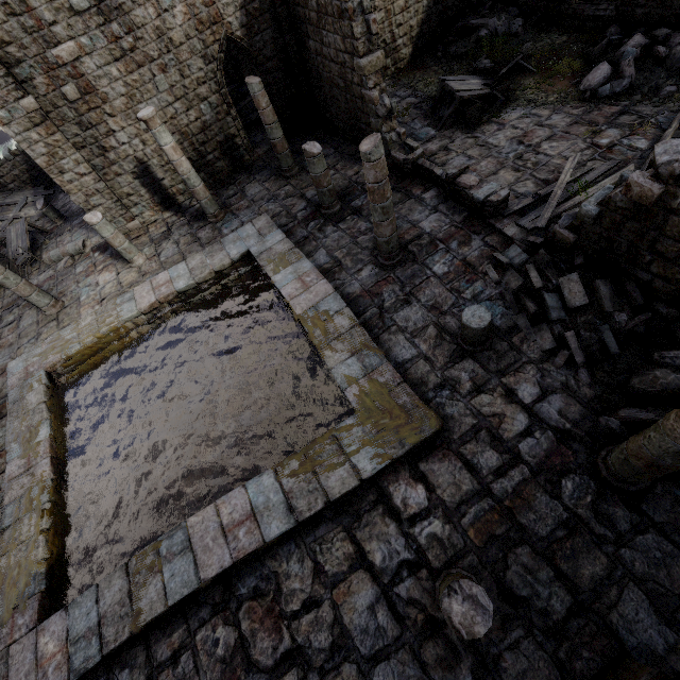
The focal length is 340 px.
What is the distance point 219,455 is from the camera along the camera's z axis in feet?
26.7

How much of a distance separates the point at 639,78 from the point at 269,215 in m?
12.8

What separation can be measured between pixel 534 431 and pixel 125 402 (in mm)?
10518

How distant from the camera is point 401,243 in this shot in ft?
32.7

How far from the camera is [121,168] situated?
13227 millimetres

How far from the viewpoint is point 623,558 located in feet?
17.1

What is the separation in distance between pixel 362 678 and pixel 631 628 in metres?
3.96

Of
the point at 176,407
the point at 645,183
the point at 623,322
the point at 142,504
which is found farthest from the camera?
the point at 176,407

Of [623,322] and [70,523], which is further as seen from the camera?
[70,523]

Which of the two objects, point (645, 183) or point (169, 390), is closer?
point (645, 183)

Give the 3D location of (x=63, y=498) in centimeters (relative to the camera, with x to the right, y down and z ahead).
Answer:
(-704, 404, 865)

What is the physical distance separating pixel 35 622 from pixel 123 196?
45.4 feet

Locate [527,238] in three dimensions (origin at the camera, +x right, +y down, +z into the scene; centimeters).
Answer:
(474, -256, 859)

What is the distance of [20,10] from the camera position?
966cm

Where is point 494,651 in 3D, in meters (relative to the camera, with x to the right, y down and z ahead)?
(2.29, 4.62, 5.04)

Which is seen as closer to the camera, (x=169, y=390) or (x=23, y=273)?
(x=169, y=390)

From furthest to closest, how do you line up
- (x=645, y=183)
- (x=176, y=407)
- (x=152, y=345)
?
(x=152, y=345) > (x=176, y=407) > (x=645, y=183)

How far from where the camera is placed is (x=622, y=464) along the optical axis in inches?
207

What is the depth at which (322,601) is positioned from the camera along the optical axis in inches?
230

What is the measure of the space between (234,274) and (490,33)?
48.1 feet

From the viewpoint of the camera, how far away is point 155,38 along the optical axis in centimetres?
1143

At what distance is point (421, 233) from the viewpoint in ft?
32.8

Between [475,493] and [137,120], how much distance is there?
1604 cm
